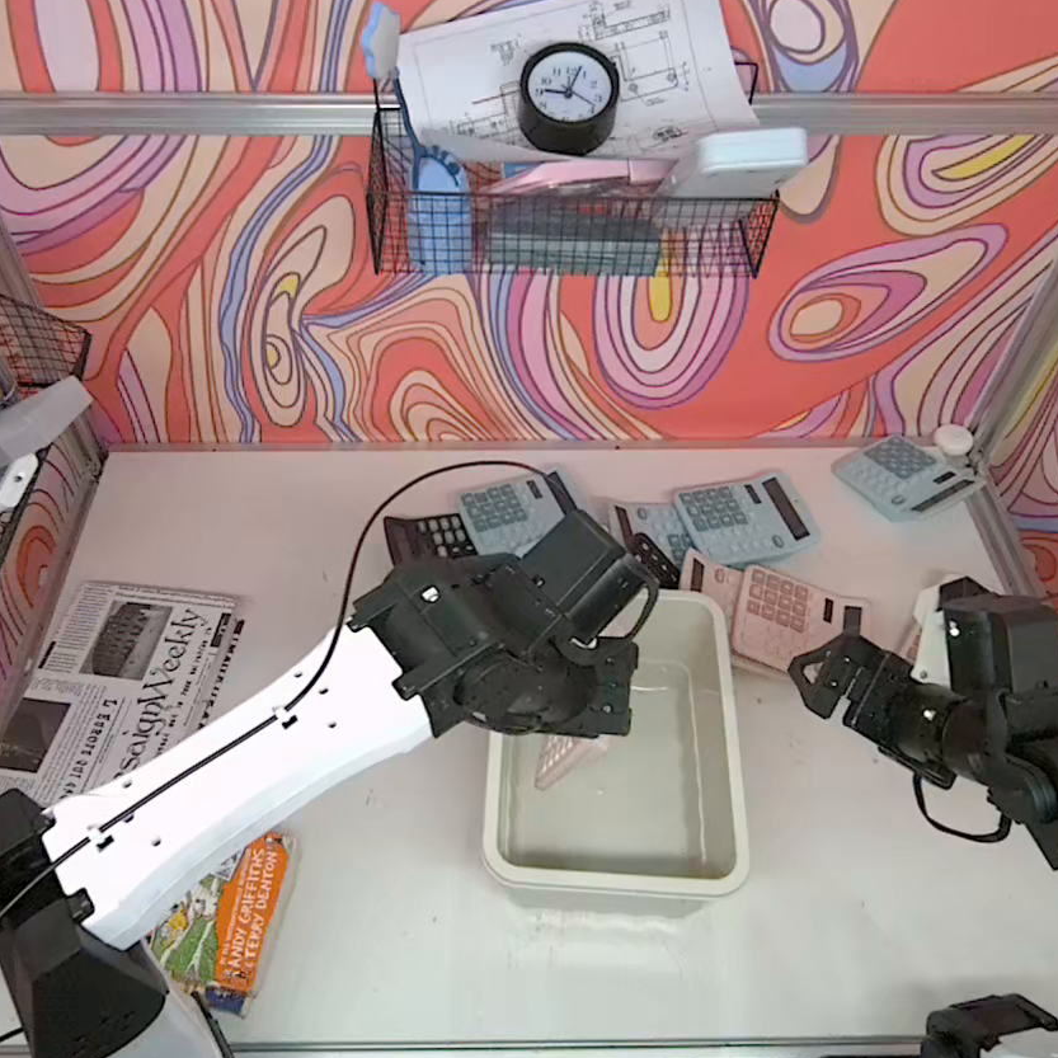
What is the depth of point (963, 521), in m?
1.157
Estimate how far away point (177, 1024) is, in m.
0.549
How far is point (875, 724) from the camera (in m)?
0.688
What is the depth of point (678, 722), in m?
0.963
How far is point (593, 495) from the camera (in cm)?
117.8
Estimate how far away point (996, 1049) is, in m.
0.636
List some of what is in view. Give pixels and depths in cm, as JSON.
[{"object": "black calculator face up", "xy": [424, 540], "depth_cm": 109.9}, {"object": "blue calculator far corner", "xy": [901, 478], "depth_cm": 116.7}, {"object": "blue calculator", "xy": [749, 521], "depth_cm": 111.0}]
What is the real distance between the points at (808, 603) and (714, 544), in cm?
12.6
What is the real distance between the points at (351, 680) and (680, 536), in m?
0.713
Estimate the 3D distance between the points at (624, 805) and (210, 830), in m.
0.567
